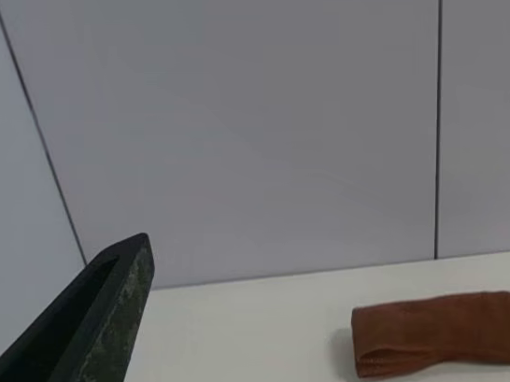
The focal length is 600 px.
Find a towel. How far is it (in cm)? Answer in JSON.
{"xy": [440, 332], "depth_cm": 53.2}
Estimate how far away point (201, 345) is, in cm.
62.6
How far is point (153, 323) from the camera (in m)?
0.667
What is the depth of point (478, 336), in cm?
53.2
